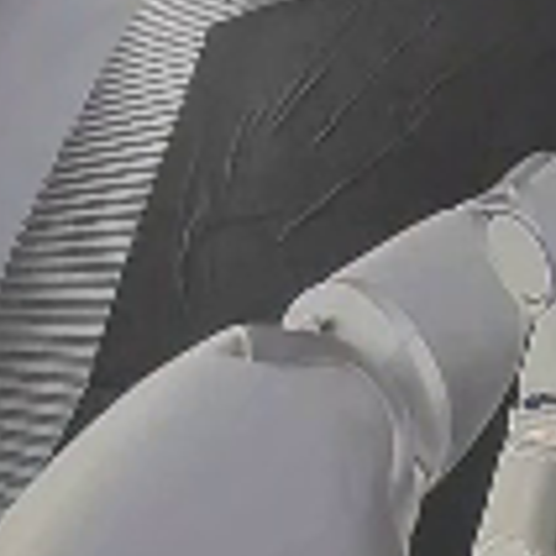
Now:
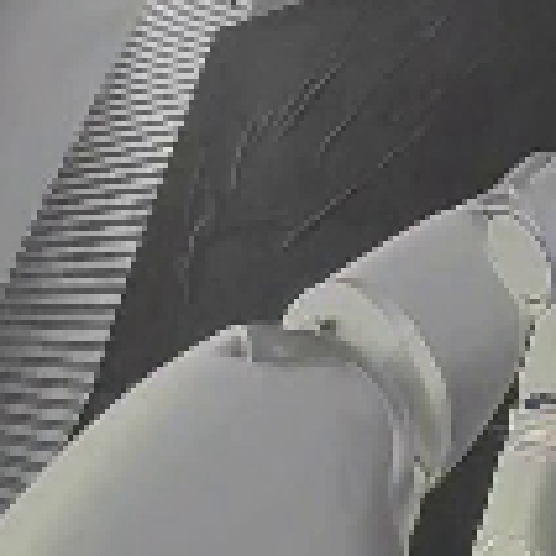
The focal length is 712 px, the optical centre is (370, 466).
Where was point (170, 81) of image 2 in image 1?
[163, 75]
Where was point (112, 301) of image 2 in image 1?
[107, 296]
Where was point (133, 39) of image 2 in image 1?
[127, 34]
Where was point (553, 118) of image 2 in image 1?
[548, 113]
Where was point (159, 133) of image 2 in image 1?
[153, 128]
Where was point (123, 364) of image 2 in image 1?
[118, 359]
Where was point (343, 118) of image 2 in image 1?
[337, 111]
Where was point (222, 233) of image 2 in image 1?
[216, 227]
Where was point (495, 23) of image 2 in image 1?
[489, 17]
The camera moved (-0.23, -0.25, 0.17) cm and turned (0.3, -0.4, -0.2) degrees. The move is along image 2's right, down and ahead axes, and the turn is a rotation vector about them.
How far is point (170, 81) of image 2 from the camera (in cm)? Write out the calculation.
Match in image 1: (163, 75)
Lens distortion: too large to triangulate
Depth ≈ 140.3 cm
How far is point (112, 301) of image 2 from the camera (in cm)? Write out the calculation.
Match in image 1: (107, 296)
Lens distortion: too large to triangulate
Depth ≈ 120.1 cm
